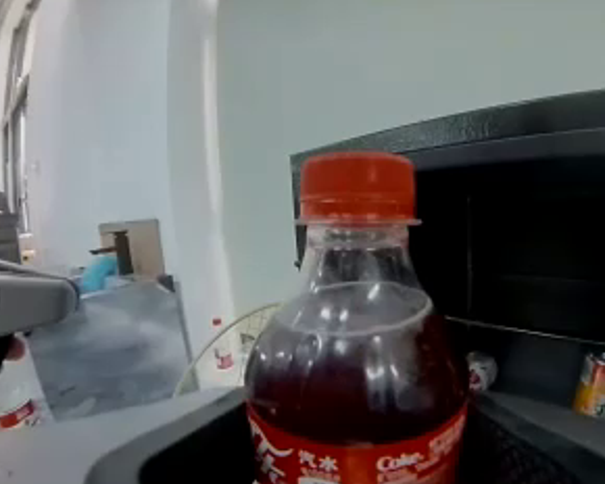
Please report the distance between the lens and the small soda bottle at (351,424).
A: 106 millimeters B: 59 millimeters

B

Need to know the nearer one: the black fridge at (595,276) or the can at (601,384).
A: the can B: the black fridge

A

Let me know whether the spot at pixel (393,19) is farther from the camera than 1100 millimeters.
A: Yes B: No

B

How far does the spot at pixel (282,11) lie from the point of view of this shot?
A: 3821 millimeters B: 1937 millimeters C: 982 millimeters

C

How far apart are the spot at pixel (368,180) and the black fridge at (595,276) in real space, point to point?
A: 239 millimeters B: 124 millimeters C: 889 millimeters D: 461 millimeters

D

